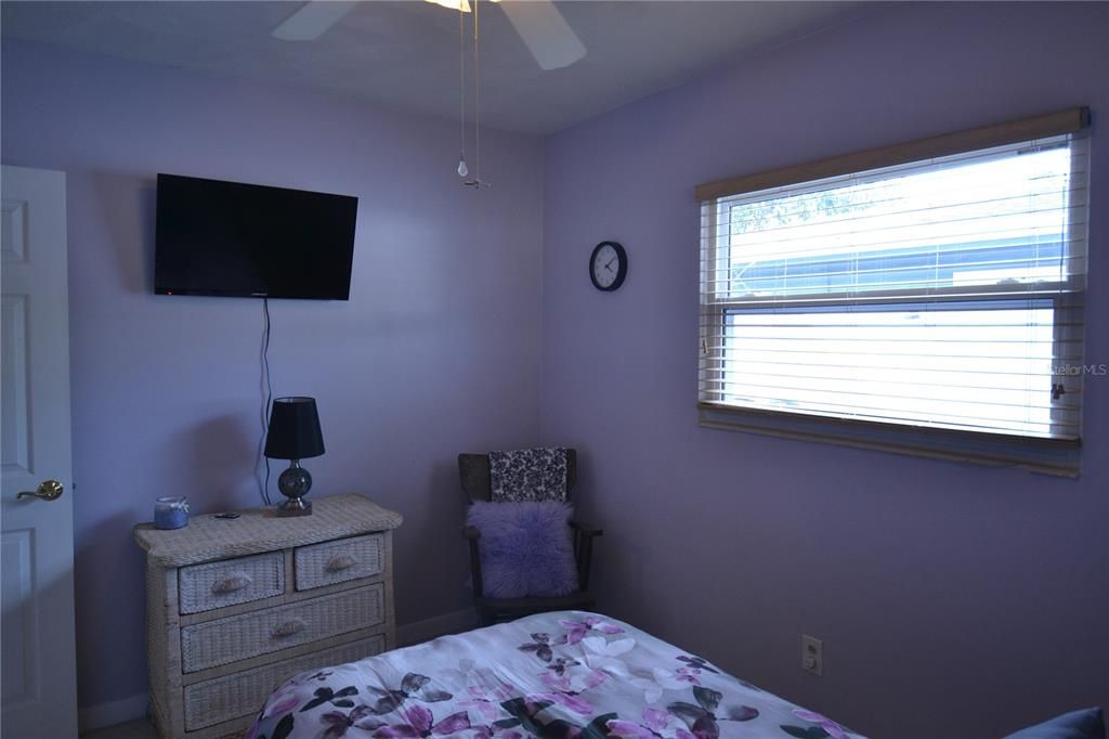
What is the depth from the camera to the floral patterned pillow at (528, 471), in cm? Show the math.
Edges: (489, 474), (568, 474)
True size parallel to the image plane ~ 39.3 cm
Size in pixels = 568 - 489 = 79 px
Focal length ~ 690 px
Depth = focal length * true size / size in pixels = 690 * 39.3 / 79 = 343.3 cm
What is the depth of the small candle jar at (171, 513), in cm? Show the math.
Edges: (153, 513), (189, 513)
True size parallel to the image plane ~ 14.1 cm
Size in pixels = 189 - 153 = 36 px
Depth = focal length * true size / size in pixels = 690 * 14.1 / 36 = 270.2 cm
